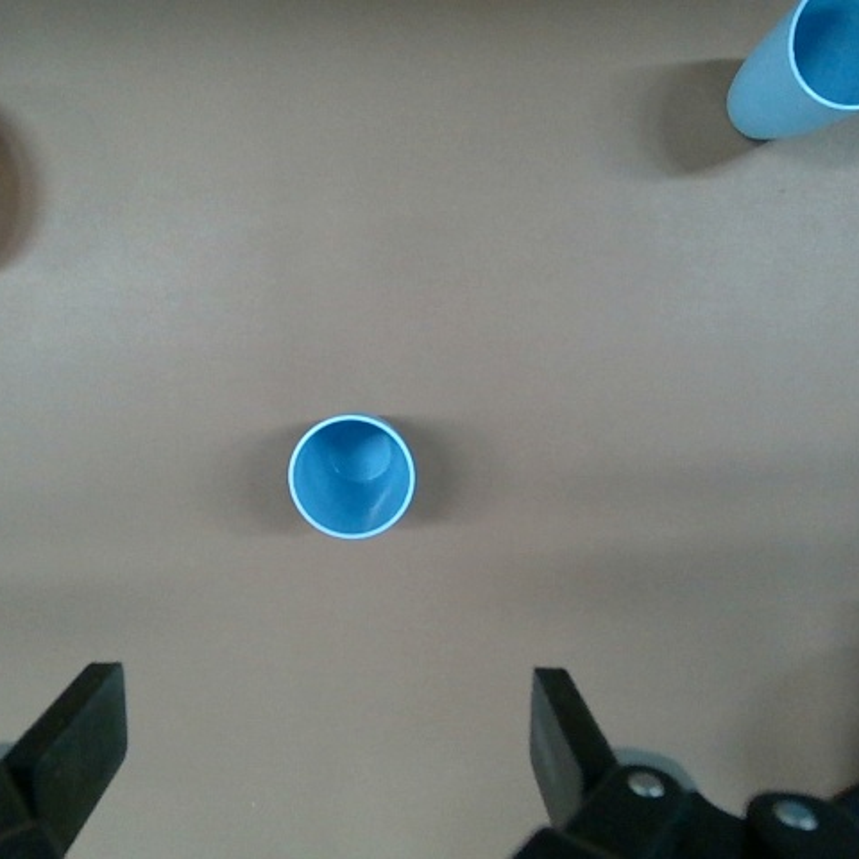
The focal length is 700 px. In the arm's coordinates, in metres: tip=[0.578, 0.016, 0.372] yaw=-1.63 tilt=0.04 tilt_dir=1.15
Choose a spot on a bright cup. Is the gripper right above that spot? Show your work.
Bright cup: pixel (349, 466)
Going straight down, the gripper lands at: (380, 460)
Gap right in the picture ≈ -0.024 m
Gap up in the picture ≈ -0.004 m
Picture right, in the arm's axes = (cos(yaw), sin(yaw)) = (cos(-1.63), sin(-1.63)) = (-0.059, -0.998)
Picture up, in the arm's axes = (-sin(yaw), cos(yaw)) = (0.998, -0.059)
Move = gap right * picture right + gap up * picture up = -0.024 * (-0.059, -0.998) + (-0.004) * (0.998, -0.059) = (-0.003, 0.024) m
Goal = tip + move = (0.578, 0.016) + (-0.003, 0.024) = (0.575, 0.040) m
Distance to move = sqrt((-0.003)^2 + 0.024^2) = 0.024 m
Lined up (within 0.02 m)? 0.024 >= 0.02, so no
